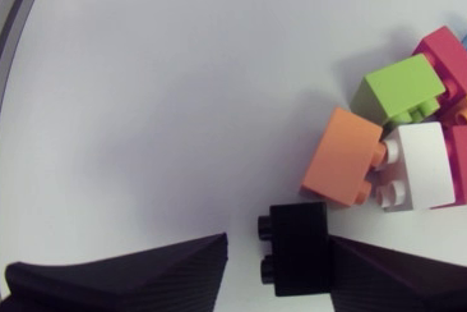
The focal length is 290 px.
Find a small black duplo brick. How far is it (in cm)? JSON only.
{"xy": [296, 256], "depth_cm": 9.3}
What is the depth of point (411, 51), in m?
0.141
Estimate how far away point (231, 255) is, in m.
0.124
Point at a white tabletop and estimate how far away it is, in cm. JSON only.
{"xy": [137, 101], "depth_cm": 14.0}
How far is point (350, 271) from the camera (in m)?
0.086
